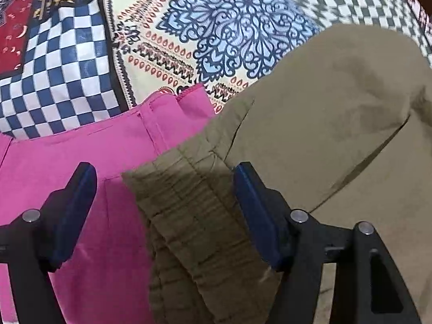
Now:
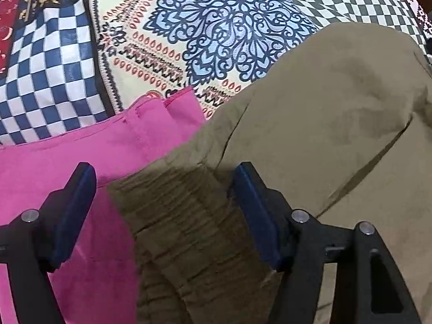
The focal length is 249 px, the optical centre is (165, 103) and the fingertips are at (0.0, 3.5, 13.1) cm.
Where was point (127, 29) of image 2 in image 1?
[141, 28]
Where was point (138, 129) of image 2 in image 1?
[152, 123]
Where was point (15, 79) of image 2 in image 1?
[31, 75]
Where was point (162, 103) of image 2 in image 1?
[174, 98]
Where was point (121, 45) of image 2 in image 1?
[135, 43]
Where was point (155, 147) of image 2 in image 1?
[167, 139]
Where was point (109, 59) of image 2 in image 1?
[123, 57]
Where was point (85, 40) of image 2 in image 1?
[100, 38]
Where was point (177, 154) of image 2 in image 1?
[187, 145]
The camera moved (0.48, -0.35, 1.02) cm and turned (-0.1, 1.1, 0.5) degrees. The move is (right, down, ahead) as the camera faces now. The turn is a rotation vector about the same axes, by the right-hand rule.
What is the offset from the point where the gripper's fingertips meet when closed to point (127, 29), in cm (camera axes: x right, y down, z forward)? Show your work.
Same point in image 1: (141, 28)
Lens distortion: small
With the camera's turn undone = (141, 28) rotated by (0.1, -1.1, -0.5) degrees = (135, 28)
Shift in x = 135 - 127 = 8 px, too small to triangulate
Estimated depth ≈ 18.1 cm
Right of the camera ≈ -2.9 cm
Down from the camera ≈ -5.6 cm
Offset = (right, down, depth) - fingertips = (-2.9, -5.6, 18.1) - (0.0, 3.5, 13.1) = (-2.9, -9.1, 5.0) cm
Between the fingers? no
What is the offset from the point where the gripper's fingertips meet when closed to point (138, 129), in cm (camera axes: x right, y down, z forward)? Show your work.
Same point in image 1: (152, 123)
Lens distortion: small
With the camera's turn undone = (152, 123) rotated by (0.1, -1.1, -0.5) degrees = (147, 123)
Shift in x = 147 - 138 = 9 px, too small to triangulate
Estimated depth ≈ 15.8 cm
Right of the camera = (x - centre x) · depth / focal length = (138 - 165) · 15.8 / 249 = -1.7 cm
Down from the camera = (y - centre y) · depth / focal length = (129 - 103) · 15.8 / 249 = 1.6 cm
Offset = (right, down, depth) - fingertips = (-1.7, 1.6, 15.8) - (0.0, 3.5, 13.1) = (-1.7, -1.9, 2.7) cm
Between the fingers? no
